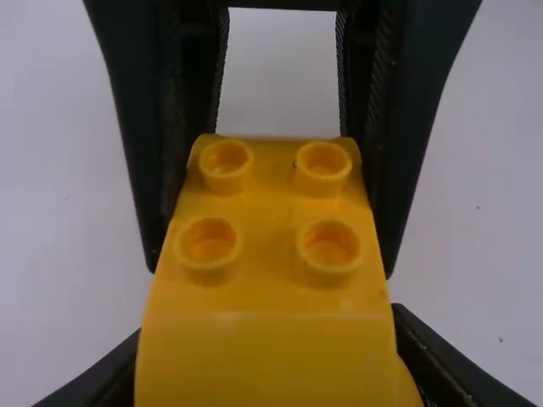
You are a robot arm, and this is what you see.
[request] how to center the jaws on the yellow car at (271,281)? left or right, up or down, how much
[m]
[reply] left by 0.001 / up by 0.042
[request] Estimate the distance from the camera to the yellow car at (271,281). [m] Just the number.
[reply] 0.048
